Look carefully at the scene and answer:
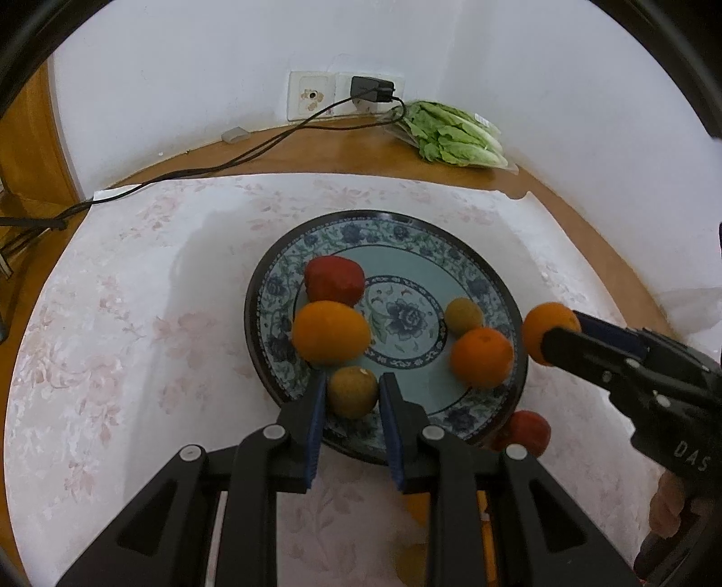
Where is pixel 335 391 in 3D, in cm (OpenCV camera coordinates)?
(-0.6, 3.5, 11.3)

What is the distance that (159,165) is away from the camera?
0.266 meters

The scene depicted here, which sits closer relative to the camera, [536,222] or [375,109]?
[536,222]

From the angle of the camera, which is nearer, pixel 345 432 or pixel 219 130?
pixel 345 432

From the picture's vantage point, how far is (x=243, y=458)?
0.065 meters

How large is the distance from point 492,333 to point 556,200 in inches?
19.57

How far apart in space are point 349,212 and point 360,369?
0.126 m

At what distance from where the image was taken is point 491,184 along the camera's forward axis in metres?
0.356

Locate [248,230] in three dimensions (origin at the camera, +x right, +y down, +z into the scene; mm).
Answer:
(-79, -61, 201)

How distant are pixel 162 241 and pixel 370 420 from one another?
202mm

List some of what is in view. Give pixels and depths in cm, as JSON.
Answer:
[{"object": "plate", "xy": [451, 252], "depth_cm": 20.2}, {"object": "small greenish-brown fruit", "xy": [352, 391], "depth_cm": 11.1}]

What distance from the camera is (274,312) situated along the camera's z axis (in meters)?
0.149

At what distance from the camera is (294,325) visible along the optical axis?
12.8 cm

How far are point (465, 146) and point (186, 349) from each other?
17.17 inches

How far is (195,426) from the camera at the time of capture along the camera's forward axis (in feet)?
0.376

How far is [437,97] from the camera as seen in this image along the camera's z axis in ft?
1.672

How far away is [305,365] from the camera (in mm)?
139

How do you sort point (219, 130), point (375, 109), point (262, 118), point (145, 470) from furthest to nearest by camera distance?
point (375, 109) > point (262, 118) > point (219, 130) > point (145, 470)
